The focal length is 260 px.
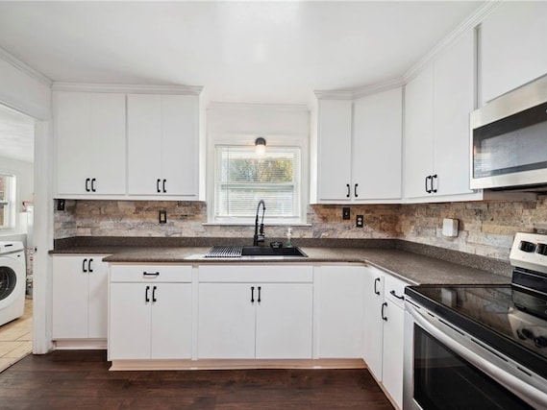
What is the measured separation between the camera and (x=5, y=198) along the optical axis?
4.08 m

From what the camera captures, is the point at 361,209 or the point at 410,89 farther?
the point at 361,209

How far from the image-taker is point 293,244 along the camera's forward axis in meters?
2.65

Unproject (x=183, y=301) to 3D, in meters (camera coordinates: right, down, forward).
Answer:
(-0.71, 0.75, 2.00)

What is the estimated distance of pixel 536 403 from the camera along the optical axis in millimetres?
762

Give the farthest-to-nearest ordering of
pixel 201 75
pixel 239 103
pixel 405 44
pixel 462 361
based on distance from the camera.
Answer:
pixel 239 103, pixel 201 75, pixel 405 44, pixel 462 361

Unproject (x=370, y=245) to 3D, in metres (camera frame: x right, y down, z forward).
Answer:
(0.97, 0.41, 2.67)

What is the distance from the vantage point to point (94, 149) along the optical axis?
7.33ft

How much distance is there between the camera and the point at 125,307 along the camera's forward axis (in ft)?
6.45

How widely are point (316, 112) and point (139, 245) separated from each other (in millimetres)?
2151

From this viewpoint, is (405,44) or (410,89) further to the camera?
(410,89)

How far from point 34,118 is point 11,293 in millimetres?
2135

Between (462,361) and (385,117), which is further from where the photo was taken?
(385,117)

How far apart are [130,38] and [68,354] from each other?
2583 millimetres

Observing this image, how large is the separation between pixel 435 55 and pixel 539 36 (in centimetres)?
73

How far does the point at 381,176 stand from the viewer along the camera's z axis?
2296 mm

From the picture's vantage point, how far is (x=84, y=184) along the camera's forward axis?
223 centimetres

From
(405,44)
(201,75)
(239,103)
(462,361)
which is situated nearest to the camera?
(462,361)

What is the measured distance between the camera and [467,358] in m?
0.99

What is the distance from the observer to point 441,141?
1745 millimetres

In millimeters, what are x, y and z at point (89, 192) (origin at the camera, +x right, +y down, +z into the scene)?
(-1649, -112, 2242)

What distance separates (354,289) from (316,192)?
886mm

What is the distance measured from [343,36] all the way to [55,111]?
2.44 meters
